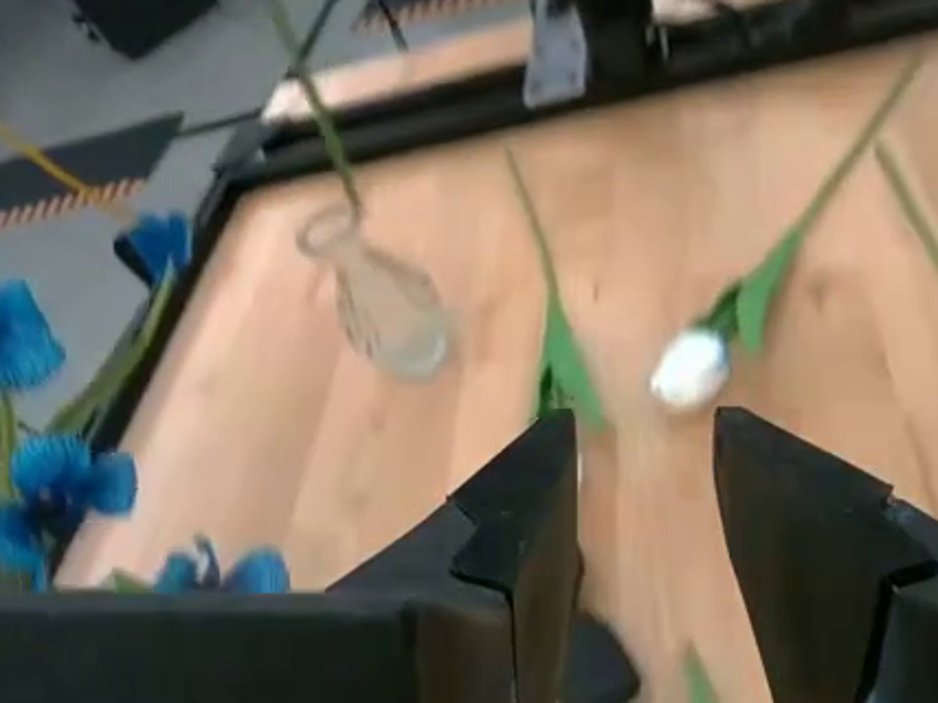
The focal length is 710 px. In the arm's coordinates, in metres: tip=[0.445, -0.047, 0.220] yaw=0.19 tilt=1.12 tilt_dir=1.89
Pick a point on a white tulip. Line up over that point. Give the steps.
White tulip: at (690, 374)
Going straight down, the gripper lands: below the image
Offset right in the image ≈ -0.001 m
Offset up in the image ≈ 0.167 m
Image right, in the arm's axes = (cos(yaw), sin(yaw)) = (cos(0.19), sin(0.19)) = (0.982, 0.189)
Image up, in the arm's axes = (-sin(yaw), cos(yaw)) = (-0.189, 0.982)
Move = offset right × image right + offset up × image up = -0.001 × (0.982, 0.189) + 0.167 × (-0.189, 0.982) = (-0.033, 0.164) m
Goal = tip + move = (0.445, -0.047) + (-0.033, 0.164) = (0.412, 0.117) m
Length of the move = √((-0.033)² + 0.164²) = 0.167 m
Already lined up (within 0.02 m)? 0.167 ≥ 0.02, so no
